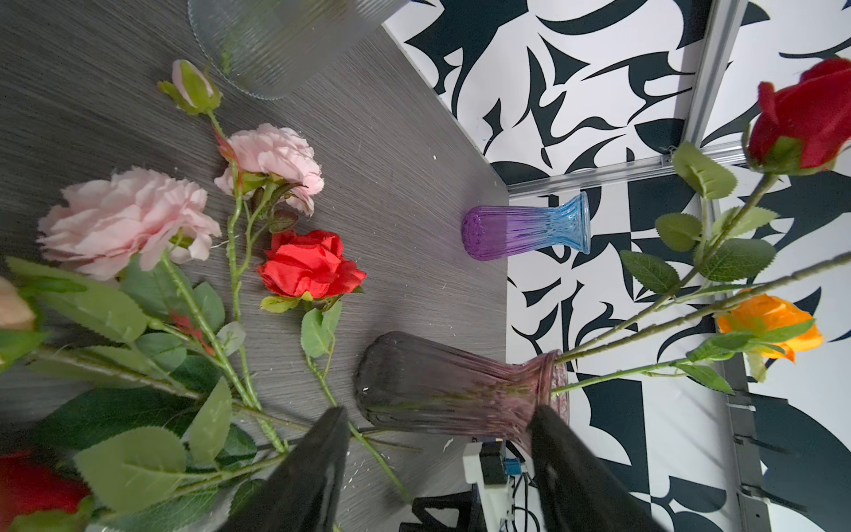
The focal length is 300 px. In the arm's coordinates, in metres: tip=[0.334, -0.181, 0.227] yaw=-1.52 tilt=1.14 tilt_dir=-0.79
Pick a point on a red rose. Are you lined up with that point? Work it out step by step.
Red rose: pixel (308, 264)
Where the gripper would land, going straight down: (171, 367)
Error right in the image ≈ 0.068 m
Error up in the image ≈ 0.071 m
Image right, in the arm's axes = (cos(yaw), sin(yaw)) = (cos(-1.52), sin(-1.52)) = (0.051, -0.999)
Image up, in the arm's axes = (-sin(yaw), cos(yaw)) = (0.999, 0.051)
Move = error right × image right + error up × image up = 0.068 × (0.051, -0.999) + 0.071 × (0.999, 0.051) = (0.074, -0.064) m
New position = tip + move = (0.334, -0.181) + (0.074, -0.064) = (0.408, -0.245) m
Length of the move = √(0.074² + (-0.064)²) = 0.098 m
Lined up (within 0.02 m)? 0.098 ≥ 0.02, so no
